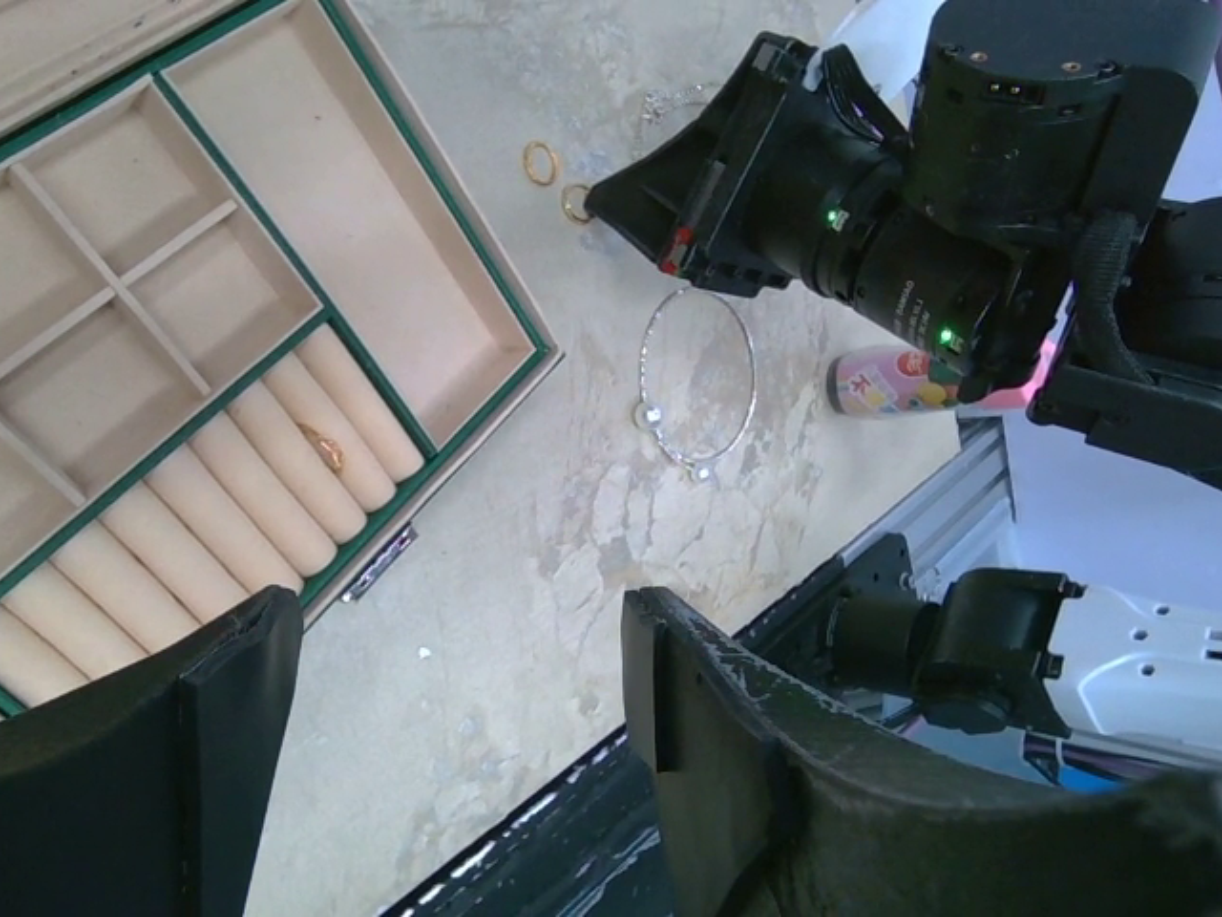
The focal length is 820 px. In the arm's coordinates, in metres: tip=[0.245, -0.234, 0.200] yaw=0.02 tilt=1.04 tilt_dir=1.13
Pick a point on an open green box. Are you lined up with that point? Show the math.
Open green box: pixel (321, 190)
Going straight down, the gripper lands at: (224, 562)
Offset right in the picture ≈ 0.034 m
Offset up in the picture ≈ 0.128 m
Picture right, in the arm's axes = (cos(yaw), sin(yaw)) = (cos(0.02), sin(0.02)) = (1.000, 0.020)
Picture up, in the arm's axes = (-sin(yaw), cos(yaw)) = (-0.020, 1.000)
Move = offset right × picture right + offset up × picture up = 0.034 × (1.000, 0.020) + 0.128 × (-0.020, 1.000) = (0.031, 0.129) m
Goal = tip + move = (0.245, -0.234) + (0.031, 0.129) = (0.276, -0.105) m
Distance to move = √(0.031² + 0.129²) = 0.133 m
Lined up (within 0.02 m)? 0.133 ≥ 0.02, so no
